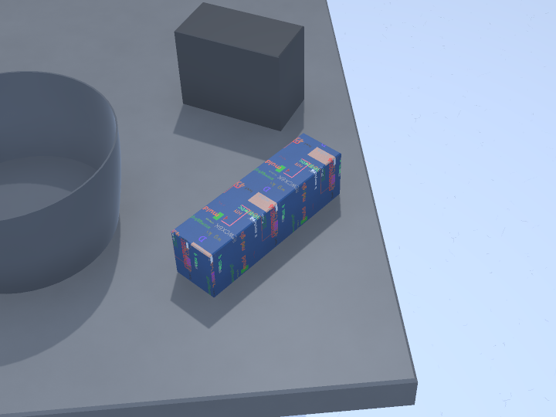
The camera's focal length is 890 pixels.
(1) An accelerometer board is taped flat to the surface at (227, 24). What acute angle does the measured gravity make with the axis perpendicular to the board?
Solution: 0°
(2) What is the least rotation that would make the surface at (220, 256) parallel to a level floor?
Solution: 90°
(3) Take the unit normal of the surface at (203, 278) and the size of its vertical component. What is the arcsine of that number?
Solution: 0°
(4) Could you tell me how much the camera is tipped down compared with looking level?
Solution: 44°
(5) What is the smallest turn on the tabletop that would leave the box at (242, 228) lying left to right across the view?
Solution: 48°
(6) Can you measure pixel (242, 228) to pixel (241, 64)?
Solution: 17.2 cm
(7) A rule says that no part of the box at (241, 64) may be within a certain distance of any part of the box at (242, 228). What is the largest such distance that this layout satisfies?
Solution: 5.6 cm
